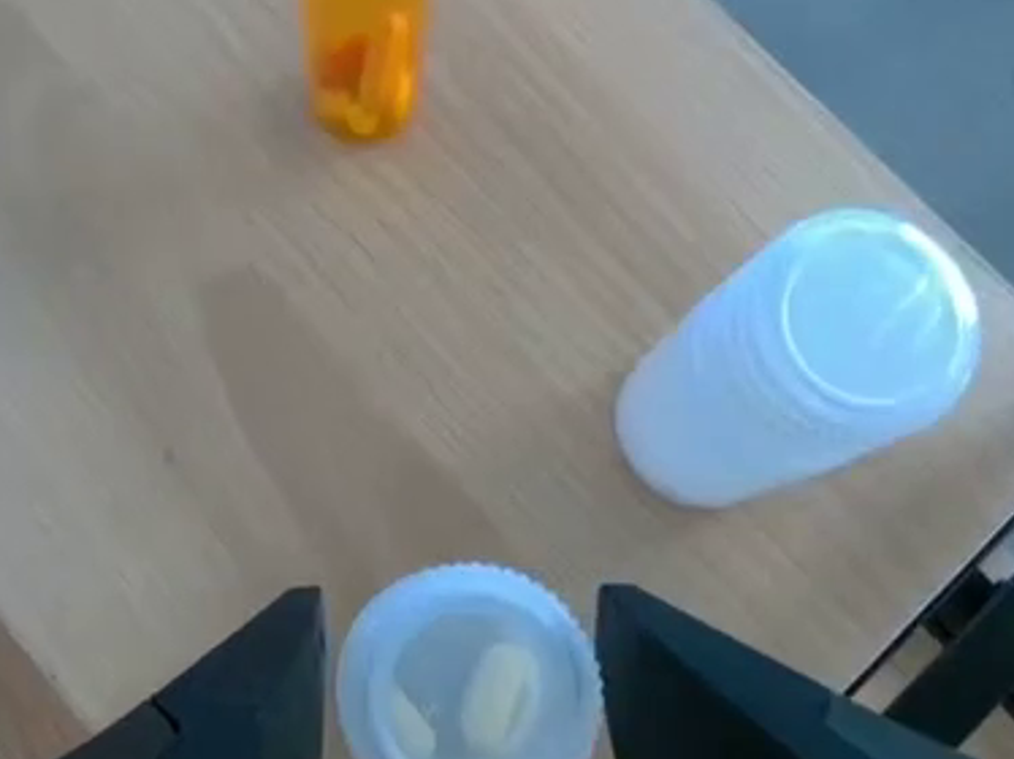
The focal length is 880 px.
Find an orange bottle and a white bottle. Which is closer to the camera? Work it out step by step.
Orange bottle: pixel (383, 58), depth ≈ 16.4 cm
White bottle: pixel (817, 361), depth ≈ 11.5 cm
Comparison: 11.5 < 16.4
Answer: white bottle
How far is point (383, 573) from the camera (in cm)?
16.6
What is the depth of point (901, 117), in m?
1.315
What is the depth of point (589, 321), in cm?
17.8
